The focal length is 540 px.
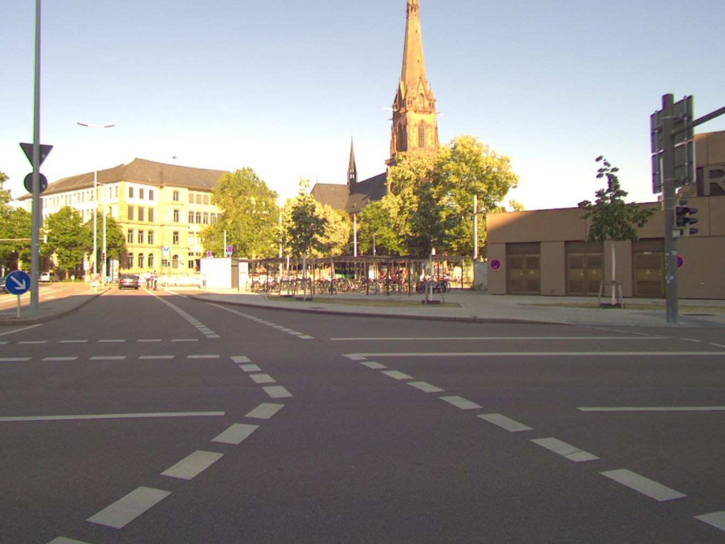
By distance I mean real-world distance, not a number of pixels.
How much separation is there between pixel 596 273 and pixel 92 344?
26.1 metres

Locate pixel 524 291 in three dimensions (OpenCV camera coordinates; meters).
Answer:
(8.76, 1.01, 31.12)

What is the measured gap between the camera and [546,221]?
30191 millimetres

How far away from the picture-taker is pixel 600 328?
14.7 metres

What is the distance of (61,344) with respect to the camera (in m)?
9.46

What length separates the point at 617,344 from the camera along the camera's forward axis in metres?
10.7

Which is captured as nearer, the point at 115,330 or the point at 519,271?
the point at 115,330

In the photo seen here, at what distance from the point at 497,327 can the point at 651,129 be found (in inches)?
319

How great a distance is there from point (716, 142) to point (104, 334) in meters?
27.3

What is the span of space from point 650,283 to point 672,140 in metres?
13.9

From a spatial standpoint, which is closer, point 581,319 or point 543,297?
point 581,319

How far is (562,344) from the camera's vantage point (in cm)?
1056

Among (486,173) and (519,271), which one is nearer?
(519,271)

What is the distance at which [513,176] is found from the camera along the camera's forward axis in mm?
74918

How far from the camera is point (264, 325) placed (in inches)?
548

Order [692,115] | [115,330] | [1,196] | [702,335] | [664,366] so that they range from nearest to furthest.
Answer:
[664,366] < [115,330] < [702,335] < [692,115] < [1,196]

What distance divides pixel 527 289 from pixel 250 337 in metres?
23.0

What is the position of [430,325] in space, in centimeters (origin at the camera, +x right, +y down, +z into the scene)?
(183, 141, 1526)

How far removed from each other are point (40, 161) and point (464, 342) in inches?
468

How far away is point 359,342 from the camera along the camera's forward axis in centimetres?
1030

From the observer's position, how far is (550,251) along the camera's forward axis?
30.1 meters

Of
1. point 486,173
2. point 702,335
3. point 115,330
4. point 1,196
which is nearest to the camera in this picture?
point 115,330

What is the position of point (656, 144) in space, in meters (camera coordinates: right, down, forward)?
(8.72, -3.72, 17.26)
